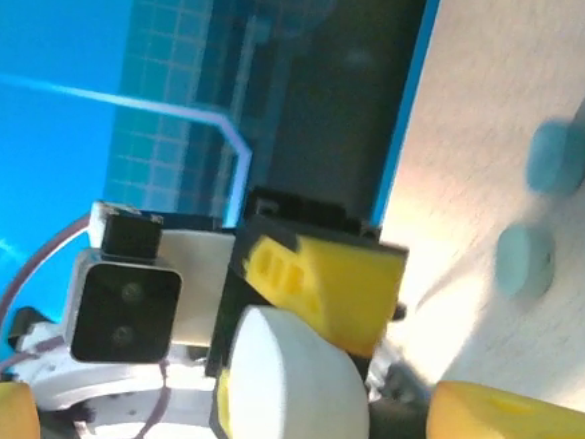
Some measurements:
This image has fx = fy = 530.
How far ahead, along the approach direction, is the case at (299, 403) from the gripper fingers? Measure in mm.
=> 21 millimeters
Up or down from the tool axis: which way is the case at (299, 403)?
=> down
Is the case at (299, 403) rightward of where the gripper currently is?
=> yes
